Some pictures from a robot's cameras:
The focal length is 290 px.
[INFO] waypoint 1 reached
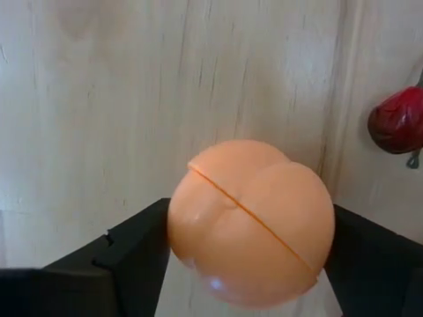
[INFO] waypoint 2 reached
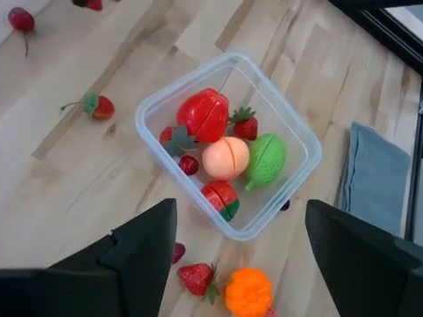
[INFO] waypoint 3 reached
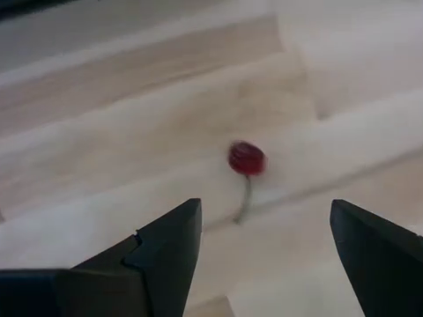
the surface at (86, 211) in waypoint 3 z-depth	17.1cm.
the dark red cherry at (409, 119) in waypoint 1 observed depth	9.2cm.
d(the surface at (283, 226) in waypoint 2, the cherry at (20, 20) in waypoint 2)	38.5cm.
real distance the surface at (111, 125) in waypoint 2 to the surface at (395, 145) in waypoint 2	47.4cm.
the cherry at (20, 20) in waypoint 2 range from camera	30.9cm.
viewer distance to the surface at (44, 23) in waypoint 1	11.5cm.
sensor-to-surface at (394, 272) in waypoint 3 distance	6.4cm.
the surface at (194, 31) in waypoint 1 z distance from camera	10.9cm.
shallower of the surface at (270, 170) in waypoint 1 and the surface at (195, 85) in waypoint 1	The surface at (270, 170) in waypoint 1.
